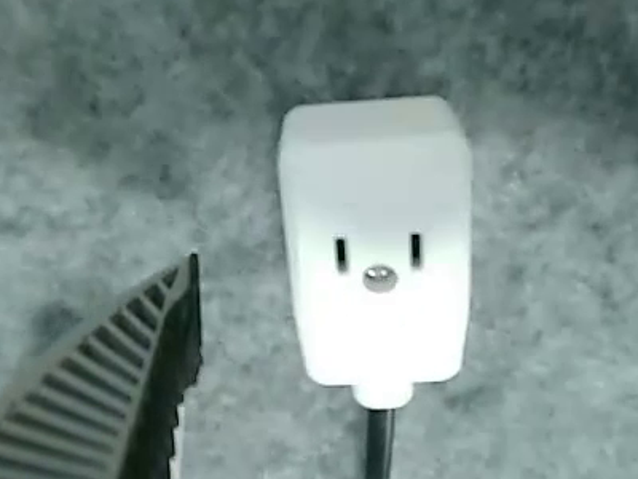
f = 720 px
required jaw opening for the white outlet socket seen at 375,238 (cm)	3.0
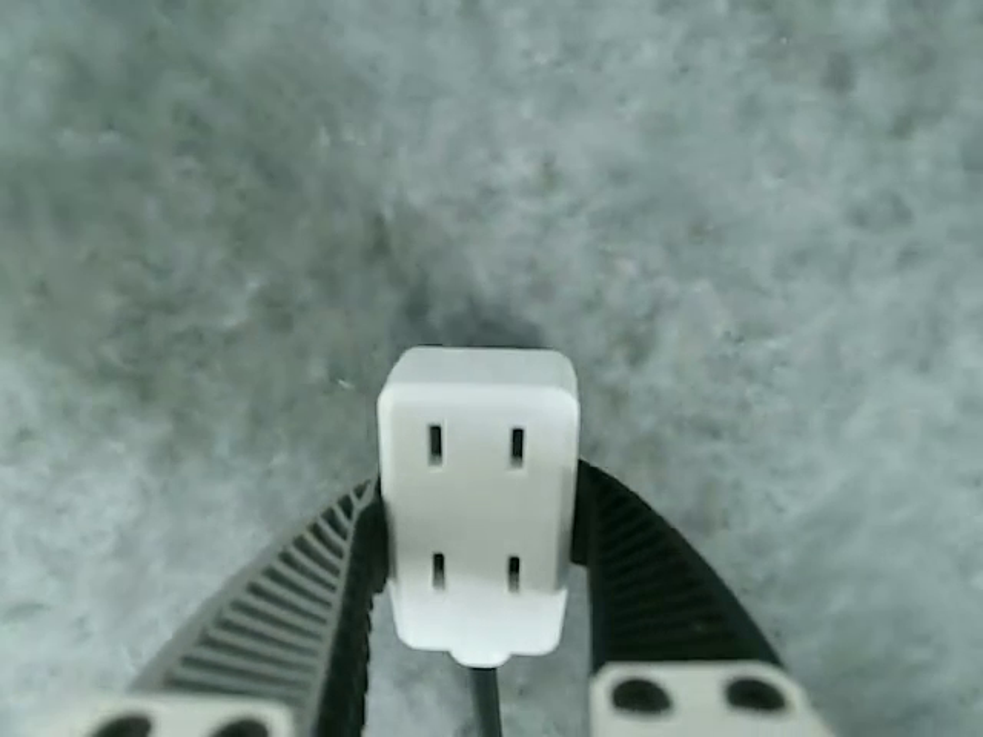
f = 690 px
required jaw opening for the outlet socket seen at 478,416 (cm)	3.0
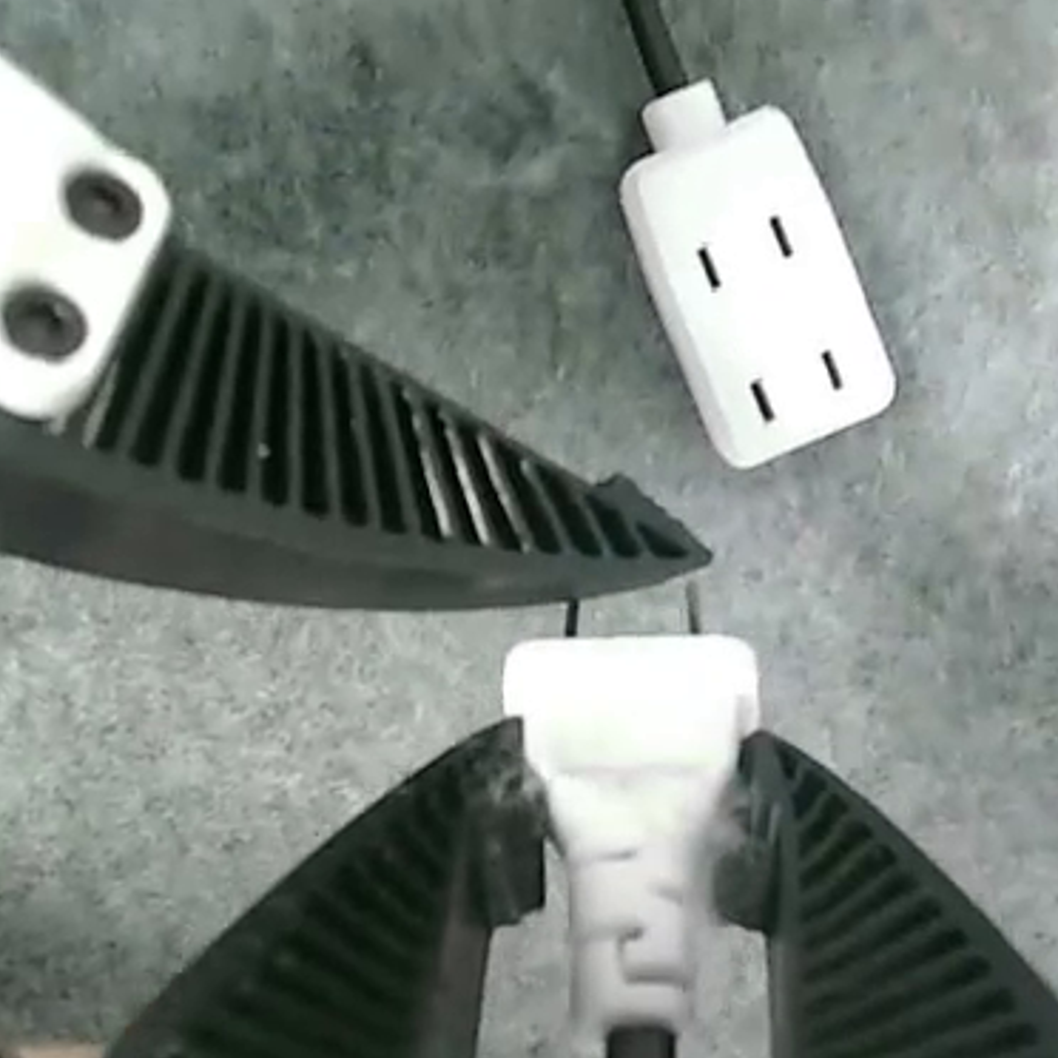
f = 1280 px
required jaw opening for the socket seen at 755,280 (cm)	3.0
